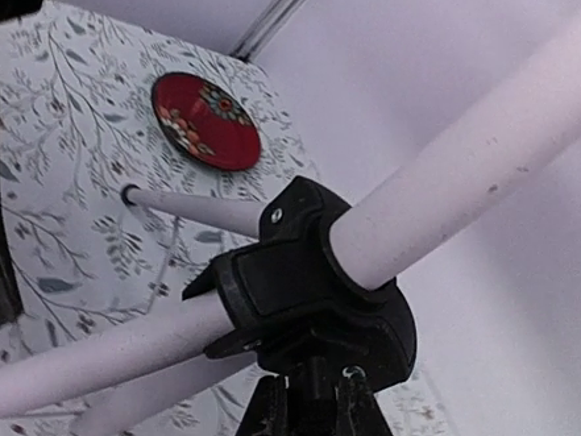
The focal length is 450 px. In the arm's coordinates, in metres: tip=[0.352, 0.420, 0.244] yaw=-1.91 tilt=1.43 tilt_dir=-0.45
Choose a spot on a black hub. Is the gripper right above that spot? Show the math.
Black hub: at (306, 299)
Going straight down, the gripper lands at: (313, 393)
Error right in the image ≈ -0.014 m
Error up in the image ≈ 0.013 m
Image right, in the arm's axes = (cos(yaw), sin(yaw)) = (cos(-1.91), sin(-1.91)) = (-0.333, -0.943)
Image up, in the arm's axes = (-sin(yaw), cos(yaw)) = (0.943, -0.333)
Move = error right × image right + error up × image up = -0.014 × (-0.333, -0.943) + 0.013 × (0.943, -0.333) = (0.017, 0.009) m
Target = tip + move = (0.352, 0.420) + (0.017, 0.009) = (0.369, 0.429) m
Distance to move = √(0.017² + 0.009²) = 0.019 m
Lined up (within 0.02 m)? 0.019 < 0.02, so yes
